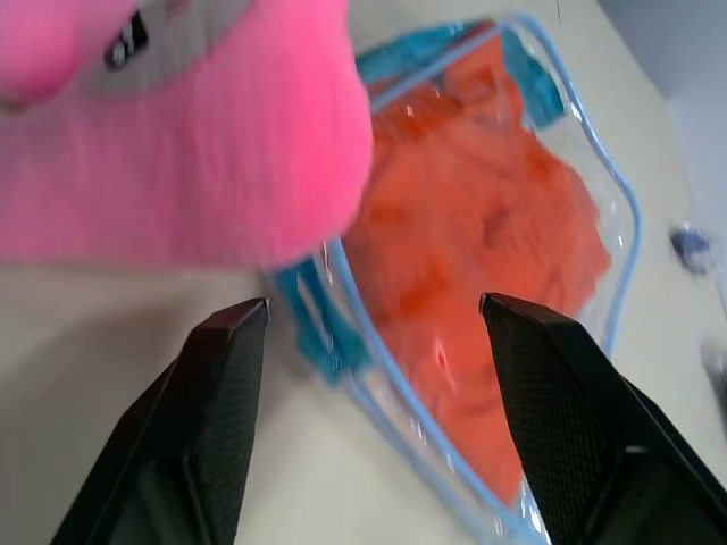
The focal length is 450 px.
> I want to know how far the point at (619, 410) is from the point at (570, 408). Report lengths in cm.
About 0.7 centimetres
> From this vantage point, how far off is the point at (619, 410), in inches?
About 2.4 inches
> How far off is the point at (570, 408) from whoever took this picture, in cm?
About 6.6 centimetres
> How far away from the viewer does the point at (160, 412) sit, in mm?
About 62 millimetres
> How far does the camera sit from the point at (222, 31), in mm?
About 72 millimetres
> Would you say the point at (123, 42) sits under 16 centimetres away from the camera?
Yes
